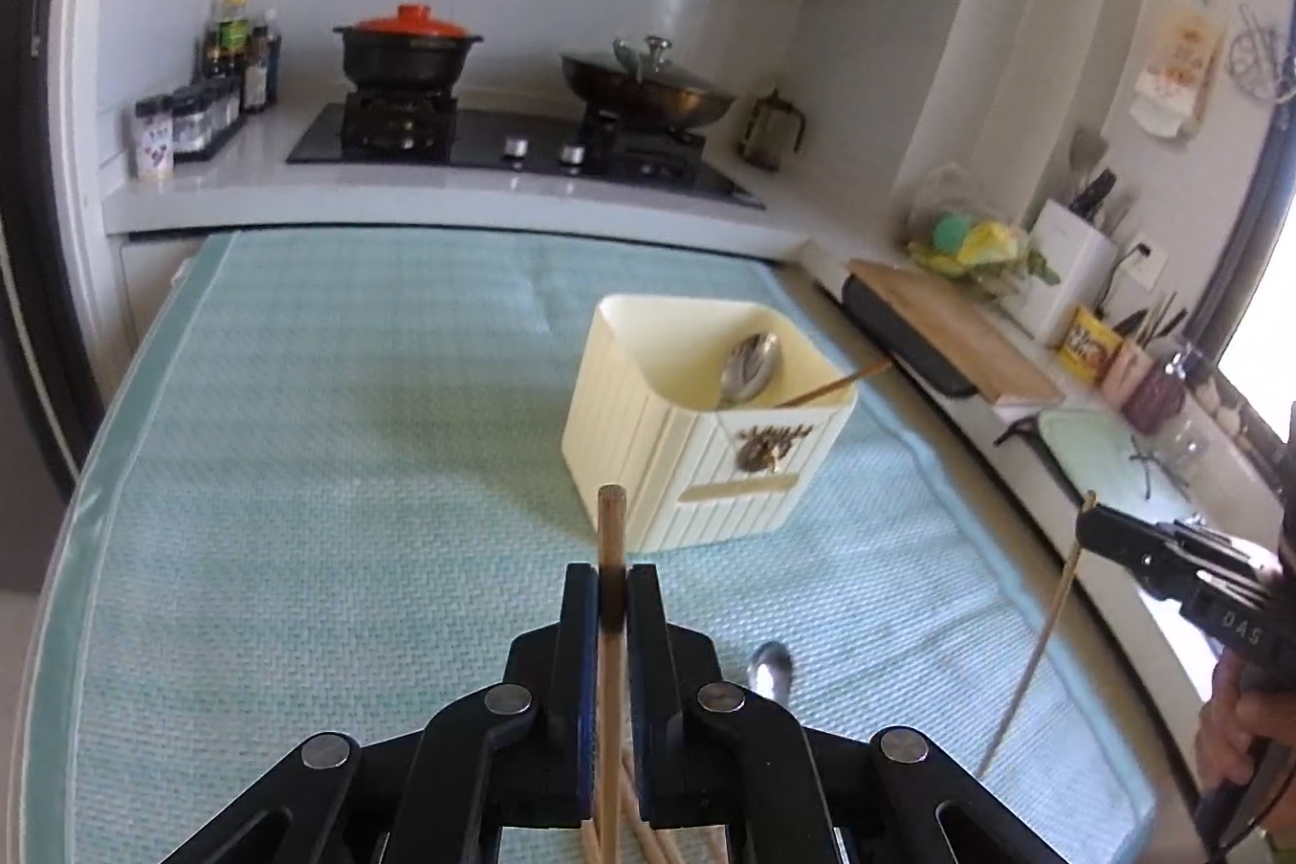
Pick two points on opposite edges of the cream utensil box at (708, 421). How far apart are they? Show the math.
True span ≈ 18.1 cm
Opposite edges: (700, 543), (717, 301)
Span in pixels = √((717 − 700)² + (543 − 301)²) = 243 px
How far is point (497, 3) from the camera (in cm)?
96.3
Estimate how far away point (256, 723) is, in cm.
24.1
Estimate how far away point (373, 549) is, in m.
0.347
